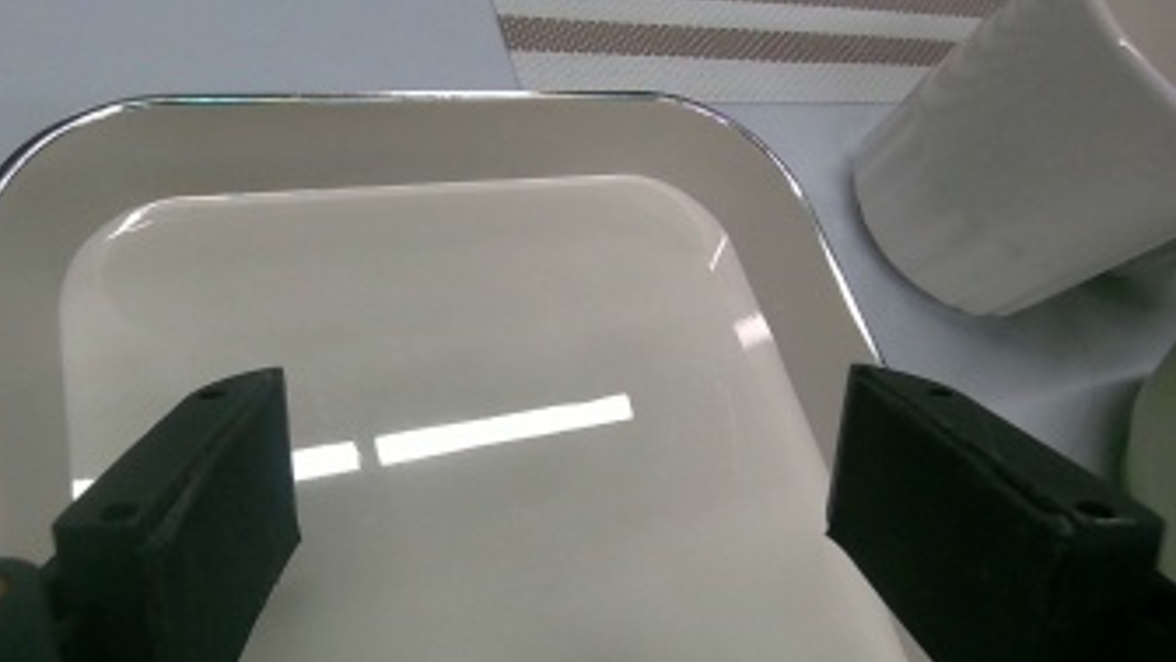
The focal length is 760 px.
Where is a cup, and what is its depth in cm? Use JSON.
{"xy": [1051, 131], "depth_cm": 14.9}
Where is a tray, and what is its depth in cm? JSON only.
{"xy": [449, 138], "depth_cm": 14.8}
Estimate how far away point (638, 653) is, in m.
0.13
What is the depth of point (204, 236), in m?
0.14
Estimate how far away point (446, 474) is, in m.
0.14
